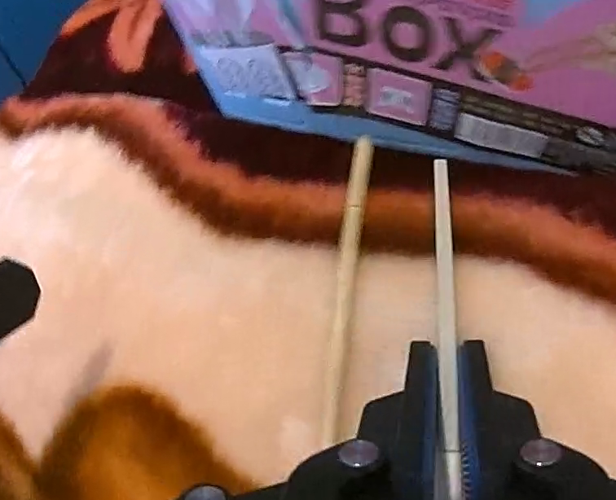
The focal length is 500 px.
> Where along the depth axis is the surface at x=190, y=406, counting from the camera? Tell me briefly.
Its depth is about 13.9 centimetres.
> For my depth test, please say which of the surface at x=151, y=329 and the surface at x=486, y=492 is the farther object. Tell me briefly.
The surface at x=151, y=329 is the farther one.
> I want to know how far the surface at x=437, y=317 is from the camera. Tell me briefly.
Around 12.5 centimetres.
